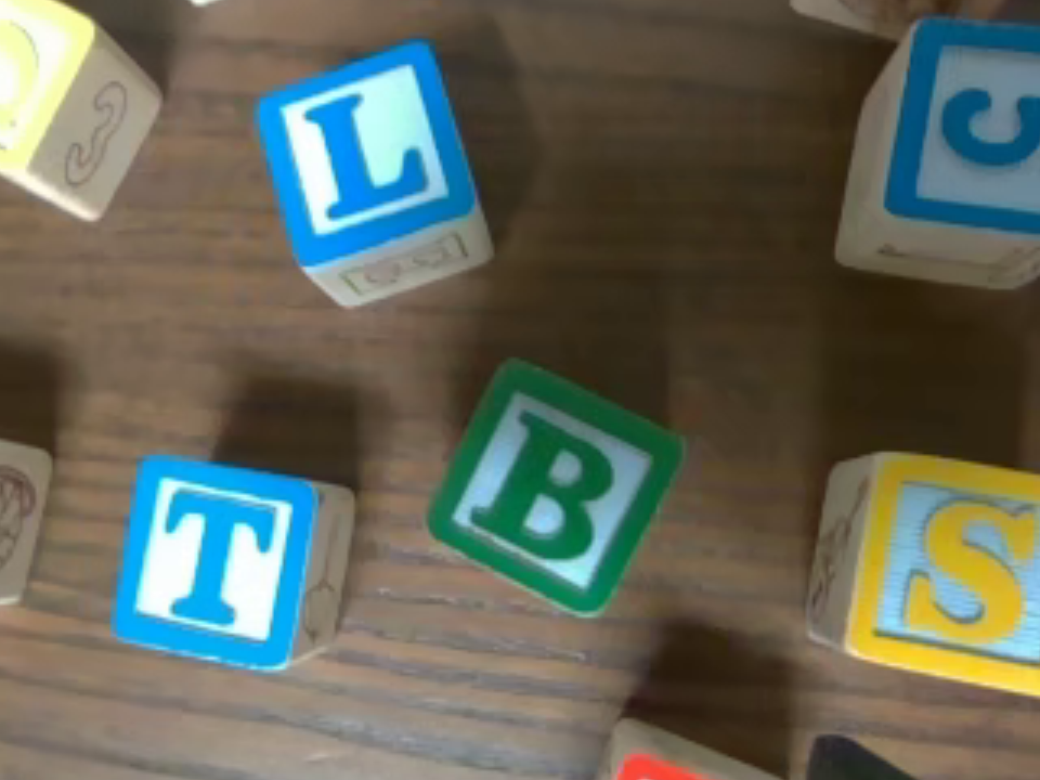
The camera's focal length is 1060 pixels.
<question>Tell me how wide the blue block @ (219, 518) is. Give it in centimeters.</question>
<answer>~3.0 cm</answer>
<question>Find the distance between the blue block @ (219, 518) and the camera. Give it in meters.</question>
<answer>~0.167 m</answer>
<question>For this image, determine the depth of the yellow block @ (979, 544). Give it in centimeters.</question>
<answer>~14.6 cm</answer>
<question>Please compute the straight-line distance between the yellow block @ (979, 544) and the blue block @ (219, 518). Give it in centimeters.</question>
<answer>~11.1 cm</answer>
